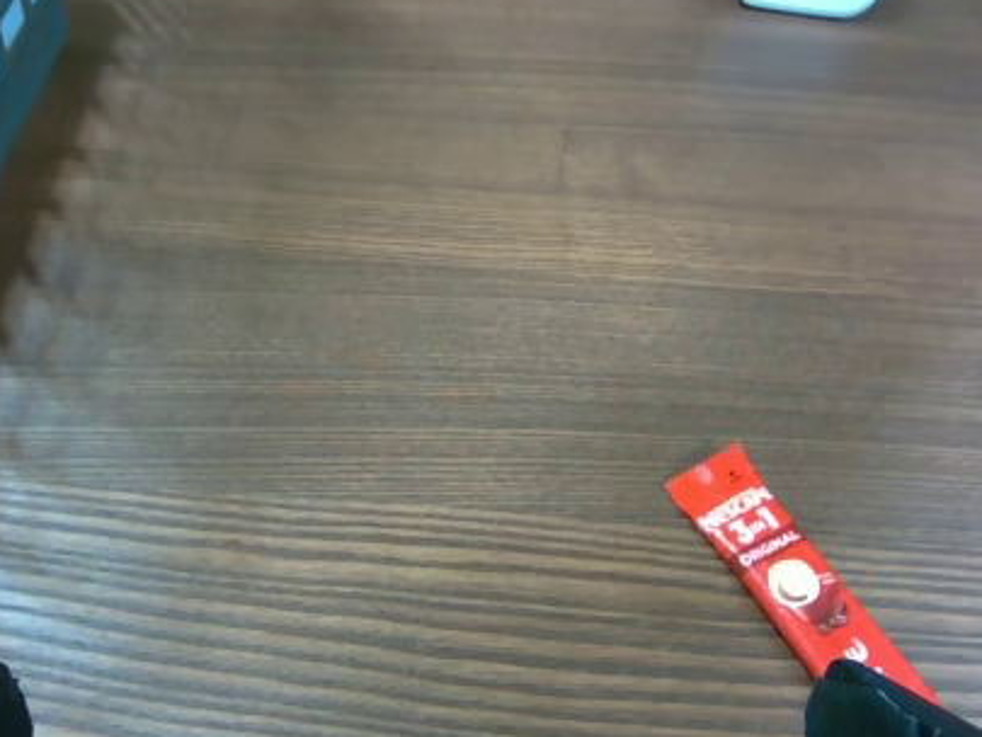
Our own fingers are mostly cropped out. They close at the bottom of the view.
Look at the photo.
The side offset from the fingertips to the small red packet works out to 5.2 in to the right.
Counting only the direction the gripper points, the small red packet is ahead of the jaw tips by 5.5 in.
